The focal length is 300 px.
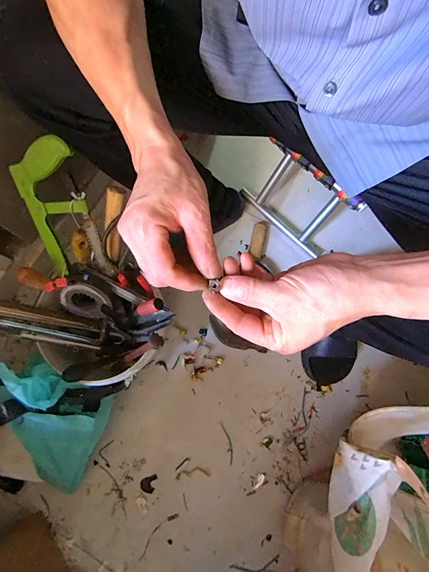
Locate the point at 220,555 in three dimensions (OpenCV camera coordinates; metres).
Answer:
(0.011, 0.517, 0.569)

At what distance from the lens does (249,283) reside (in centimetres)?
25.5

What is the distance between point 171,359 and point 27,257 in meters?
0.384

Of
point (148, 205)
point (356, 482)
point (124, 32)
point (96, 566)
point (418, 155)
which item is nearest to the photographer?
point (148, 205)

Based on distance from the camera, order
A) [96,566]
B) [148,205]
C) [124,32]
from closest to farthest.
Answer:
[148,205] < [124,32] < [96,566]

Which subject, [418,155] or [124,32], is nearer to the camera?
[124,32]

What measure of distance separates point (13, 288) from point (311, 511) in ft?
2.422

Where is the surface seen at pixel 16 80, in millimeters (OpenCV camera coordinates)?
(-340, -352, 510)

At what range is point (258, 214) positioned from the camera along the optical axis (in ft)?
2.469

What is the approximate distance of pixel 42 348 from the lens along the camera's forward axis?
51.1cm

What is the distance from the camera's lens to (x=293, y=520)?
53.0cm

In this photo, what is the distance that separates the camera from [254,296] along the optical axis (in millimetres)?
249

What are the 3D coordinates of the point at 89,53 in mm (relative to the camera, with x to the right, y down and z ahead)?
(-113, -210, 269)

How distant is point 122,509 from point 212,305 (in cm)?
56.3

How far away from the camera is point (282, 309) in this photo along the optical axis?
236 mm

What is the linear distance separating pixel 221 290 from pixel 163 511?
1.824ft

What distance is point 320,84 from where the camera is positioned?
10.49 inches

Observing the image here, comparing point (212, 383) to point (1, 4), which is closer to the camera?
point (1, 4)

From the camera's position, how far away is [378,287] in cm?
22.3

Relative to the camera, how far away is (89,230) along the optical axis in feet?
1.610

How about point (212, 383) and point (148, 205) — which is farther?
point (212, 383)

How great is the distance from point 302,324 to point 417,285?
0.087 m

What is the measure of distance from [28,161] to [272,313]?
42.6 centimetres
